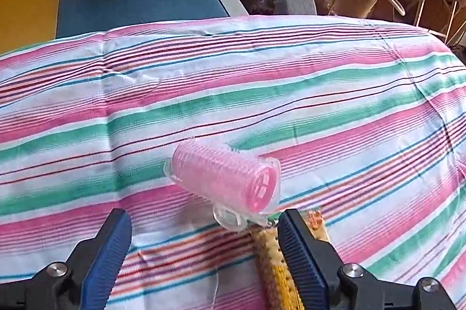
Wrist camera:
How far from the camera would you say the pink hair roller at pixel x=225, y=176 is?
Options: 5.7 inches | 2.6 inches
5.7 inches

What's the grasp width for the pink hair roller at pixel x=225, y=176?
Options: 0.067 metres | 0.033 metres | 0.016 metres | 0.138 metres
0.067 metres

